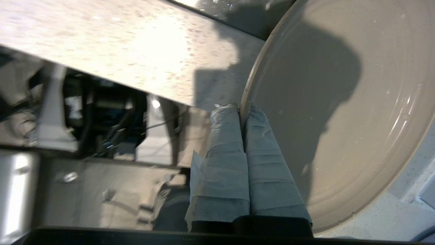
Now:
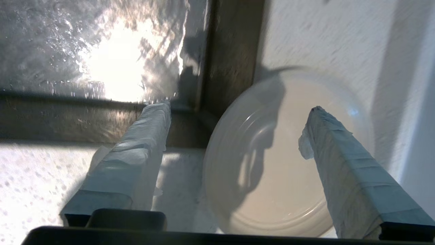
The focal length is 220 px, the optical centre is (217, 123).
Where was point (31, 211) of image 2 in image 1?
[160, 59]
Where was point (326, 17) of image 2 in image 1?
out of view
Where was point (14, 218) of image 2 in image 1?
[149, 60]
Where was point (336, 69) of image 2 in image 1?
out of view
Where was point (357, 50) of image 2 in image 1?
out of view
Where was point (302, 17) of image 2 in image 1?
out of view
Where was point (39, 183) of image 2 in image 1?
[172, 38]
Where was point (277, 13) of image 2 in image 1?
out of view
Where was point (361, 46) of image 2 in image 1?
out of view
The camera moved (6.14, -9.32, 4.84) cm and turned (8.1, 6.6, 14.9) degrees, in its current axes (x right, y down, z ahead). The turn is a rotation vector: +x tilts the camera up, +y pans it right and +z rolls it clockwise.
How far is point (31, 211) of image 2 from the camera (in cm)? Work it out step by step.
In image 1: (160, 59)
Lens distortion: small
Without the rotation = (160, 59) rotated by (-8.1, -6.6, -14.9) degrees = (123, 110)
Disparity in y = 110 - 211 = -101 px
Pixels from centre = 110 - 123 = -13 px
Depth = (focal length * move down - pixels from centre * move ahead) / disparity = (220 * (-9.32) - (-13) * 4.84) / (-101) = (-2050.4 - (-62.92)) / (-101) = -1987.48 / (-101) = 19.7 cm
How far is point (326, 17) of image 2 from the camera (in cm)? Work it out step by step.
In image 1: out of view, so can't triangulate
Depth by eye ≈ 24.2 cm
